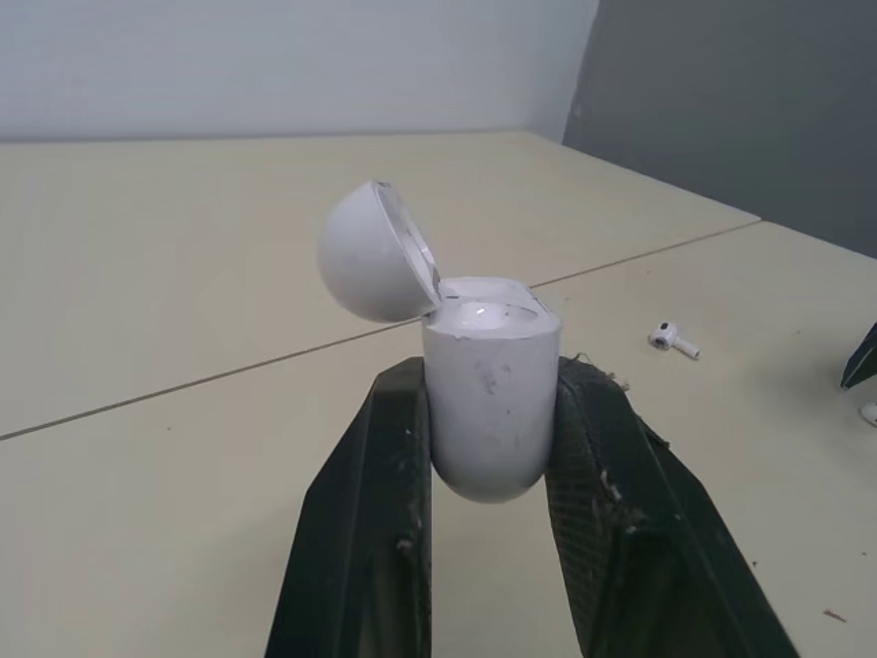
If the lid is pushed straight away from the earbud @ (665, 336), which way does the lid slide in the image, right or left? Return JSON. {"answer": "left"}
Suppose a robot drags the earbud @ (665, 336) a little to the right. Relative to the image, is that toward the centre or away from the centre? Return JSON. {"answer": "away from the centre"}
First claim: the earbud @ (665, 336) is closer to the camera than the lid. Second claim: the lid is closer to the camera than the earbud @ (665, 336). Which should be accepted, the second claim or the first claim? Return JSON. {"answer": "the second claim"}
